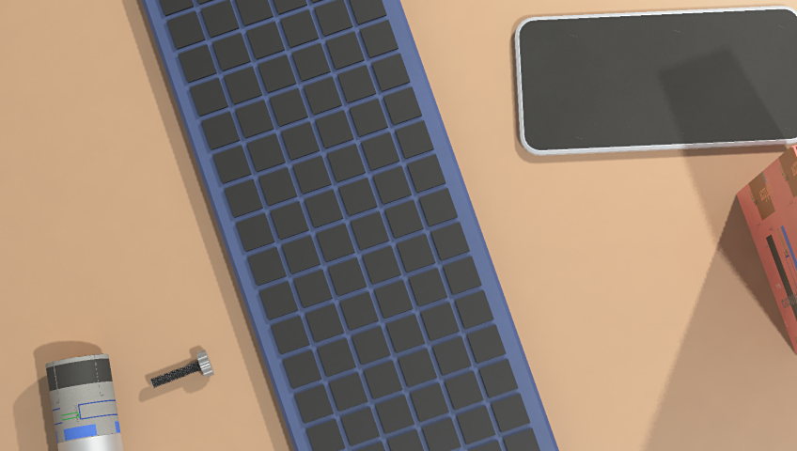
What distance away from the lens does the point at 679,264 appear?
1213mm

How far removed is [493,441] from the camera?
46.82 inches

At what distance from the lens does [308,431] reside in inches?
46.73

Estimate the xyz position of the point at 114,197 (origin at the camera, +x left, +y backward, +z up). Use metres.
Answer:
(0.151, -1.218, 0.015)

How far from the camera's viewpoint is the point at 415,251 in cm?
119.7

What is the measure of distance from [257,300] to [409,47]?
0.156 meters

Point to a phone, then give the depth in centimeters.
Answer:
(657,80), 121.6 centimeters

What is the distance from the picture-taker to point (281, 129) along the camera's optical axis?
1208mm

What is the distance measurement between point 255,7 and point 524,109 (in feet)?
0.502

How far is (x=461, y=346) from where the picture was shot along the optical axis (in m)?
1.192

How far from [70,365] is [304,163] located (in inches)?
6.32

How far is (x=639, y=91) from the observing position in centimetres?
121.5

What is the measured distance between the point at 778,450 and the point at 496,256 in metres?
0.180

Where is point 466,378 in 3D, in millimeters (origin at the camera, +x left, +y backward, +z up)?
(-35, -1190, -79)

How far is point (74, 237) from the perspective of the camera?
3.988 ft
